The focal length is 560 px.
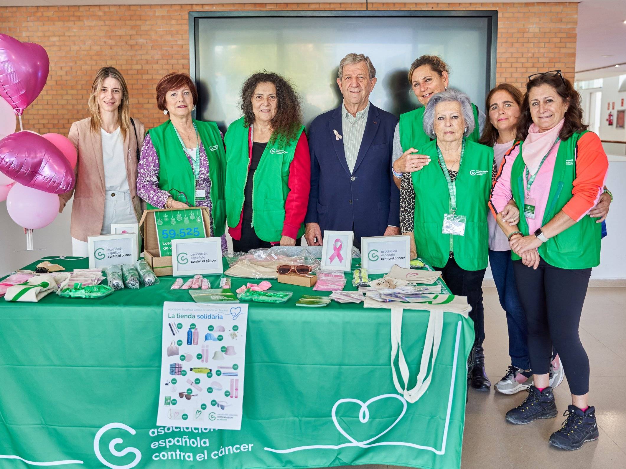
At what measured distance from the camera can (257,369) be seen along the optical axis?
2.09 m

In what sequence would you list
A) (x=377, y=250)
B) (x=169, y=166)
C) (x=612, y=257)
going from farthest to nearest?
(x=612, y=257)
(x=169, y=166)
(x=377, y=250)

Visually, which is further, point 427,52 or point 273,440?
point 427,52

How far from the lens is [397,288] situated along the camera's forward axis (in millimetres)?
2216

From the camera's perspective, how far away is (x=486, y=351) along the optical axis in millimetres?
3813

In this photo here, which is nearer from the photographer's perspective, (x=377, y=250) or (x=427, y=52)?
(x=377, y=250)

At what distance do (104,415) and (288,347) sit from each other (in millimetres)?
743

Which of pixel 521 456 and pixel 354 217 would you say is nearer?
pixel 521 456

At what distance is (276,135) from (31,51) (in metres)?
1.37

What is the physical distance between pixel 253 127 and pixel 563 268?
1738 mm

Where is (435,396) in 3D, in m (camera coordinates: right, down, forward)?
(0.45, 0.60, 2.11)

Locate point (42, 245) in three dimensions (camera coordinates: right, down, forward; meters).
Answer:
(-2.68, 0.11, 5.48)

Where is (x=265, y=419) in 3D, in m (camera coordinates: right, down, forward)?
(-0.18, 0.70, 2.12)

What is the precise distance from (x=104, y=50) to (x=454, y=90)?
5.46m

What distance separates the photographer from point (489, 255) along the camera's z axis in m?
3.04

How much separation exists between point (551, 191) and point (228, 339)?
1500 mm

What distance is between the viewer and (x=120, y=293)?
219 cm

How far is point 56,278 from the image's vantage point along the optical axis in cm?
232

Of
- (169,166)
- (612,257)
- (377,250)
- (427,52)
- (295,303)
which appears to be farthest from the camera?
(612,257)

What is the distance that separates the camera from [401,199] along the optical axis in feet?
9.19

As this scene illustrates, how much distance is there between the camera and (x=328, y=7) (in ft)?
22.0

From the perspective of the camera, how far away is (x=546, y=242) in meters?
2.48

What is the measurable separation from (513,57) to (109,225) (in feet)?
17.9
